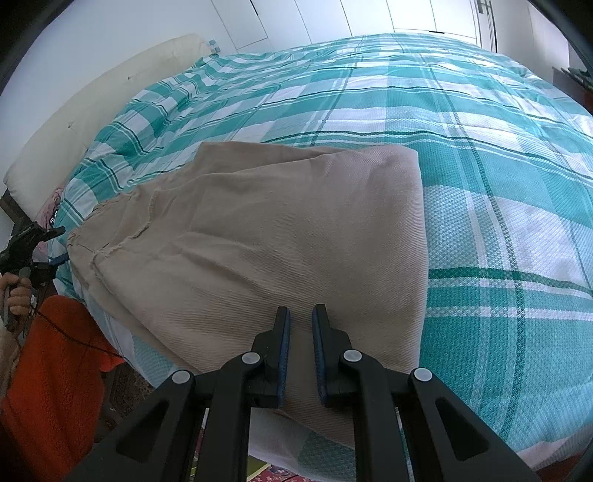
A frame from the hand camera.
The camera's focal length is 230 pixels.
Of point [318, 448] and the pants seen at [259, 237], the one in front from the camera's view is point [318, 448].
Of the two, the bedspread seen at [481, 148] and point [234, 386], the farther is the bedspread seen at [481, 148].
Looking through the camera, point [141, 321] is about 13.9 cm away.
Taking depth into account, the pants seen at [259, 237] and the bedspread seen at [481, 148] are 23.2 cm apart.
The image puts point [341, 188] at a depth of 16.0 cm.
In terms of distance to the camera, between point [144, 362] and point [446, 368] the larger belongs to point [144, 362].
